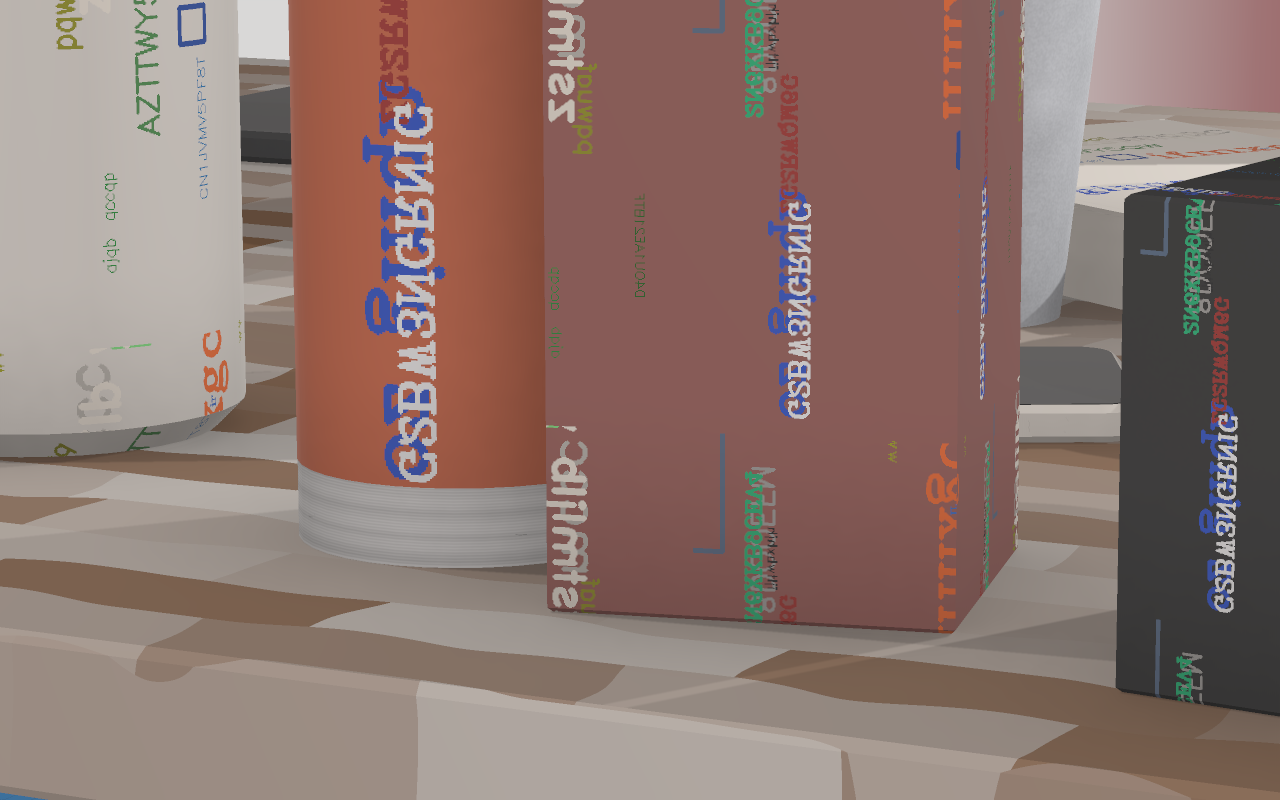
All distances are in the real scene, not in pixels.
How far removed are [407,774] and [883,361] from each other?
4.24 inches

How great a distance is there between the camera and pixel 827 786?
65.7 cm

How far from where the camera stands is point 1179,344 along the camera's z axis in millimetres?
666

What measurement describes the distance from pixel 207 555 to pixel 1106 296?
0.343 meters

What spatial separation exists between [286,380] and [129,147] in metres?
0.111

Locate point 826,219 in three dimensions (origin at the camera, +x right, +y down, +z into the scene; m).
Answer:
(0.032, -0.031, 0.713)

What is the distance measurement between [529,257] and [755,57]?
0.074 metres

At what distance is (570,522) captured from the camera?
73.4cm

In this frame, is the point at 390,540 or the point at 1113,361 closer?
the point at 390,540

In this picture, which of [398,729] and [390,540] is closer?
[398,729]

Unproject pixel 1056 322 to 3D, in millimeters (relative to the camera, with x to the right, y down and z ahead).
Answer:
(103, -19, 1034)

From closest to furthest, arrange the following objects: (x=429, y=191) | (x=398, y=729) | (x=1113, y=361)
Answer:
(x=398, y=729), (x=429, y=191), (x=1113, y=361)

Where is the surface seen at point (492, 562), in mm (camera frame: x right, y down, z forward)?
(-27, 30, 772)

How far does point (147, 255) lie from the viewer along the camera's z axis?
0.869 metres

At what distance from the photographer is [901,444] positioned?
71.7 centimetres

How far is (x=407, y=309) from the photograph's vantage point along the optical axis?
30.10 inches

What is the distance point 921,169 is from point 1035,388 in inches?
7.96

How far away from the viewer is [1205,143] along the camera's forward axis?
1.185m

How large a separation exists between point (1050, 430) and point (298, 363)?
17.9 cm

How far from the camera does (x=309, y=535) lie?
2.593ft

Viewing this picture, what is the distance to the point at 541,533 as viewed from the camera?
77.4 cm

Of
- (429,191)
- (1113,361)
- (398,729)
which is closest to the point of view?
(398,729)
